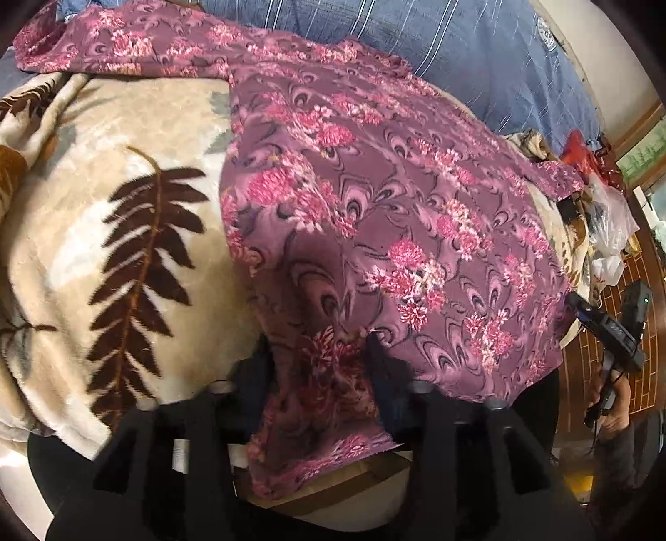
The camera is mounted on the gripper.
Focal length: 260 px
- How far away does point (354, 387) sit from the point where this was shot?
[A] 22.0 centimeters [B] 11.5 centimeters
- B
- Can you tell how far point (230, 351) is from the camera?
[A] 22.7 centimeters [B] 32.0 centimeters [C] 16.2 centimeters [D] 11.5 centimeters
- D
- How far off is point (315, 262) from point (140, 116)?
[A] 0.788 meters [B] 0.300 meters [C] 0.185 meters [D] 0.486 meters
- C
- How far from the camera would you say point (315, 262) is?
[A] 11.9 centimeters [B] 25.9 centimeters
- A
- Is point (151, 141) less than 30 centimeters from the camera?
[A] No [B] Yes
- B
